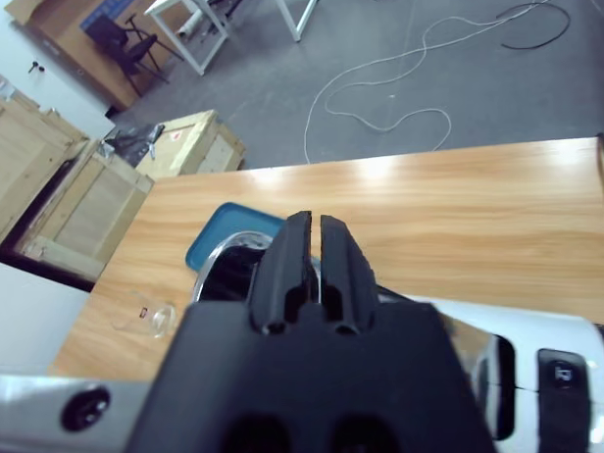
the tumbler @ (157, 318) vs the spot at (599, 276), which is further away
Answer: The tumbler @ (157, 318)
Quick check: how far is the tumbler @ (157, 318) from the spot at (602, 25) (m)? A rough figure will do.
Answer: 2.3 meters
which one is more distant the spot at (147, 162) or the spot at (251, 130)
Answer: The spot at (251, 130)
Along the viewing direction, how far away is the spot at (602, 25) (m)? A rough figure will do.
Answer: 1.3 meters
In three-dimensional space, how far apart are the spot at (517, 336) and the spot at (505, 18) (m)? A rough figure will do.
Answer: 2.3 meters
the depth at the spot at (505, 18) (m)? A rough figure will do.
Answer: 1.7 meters
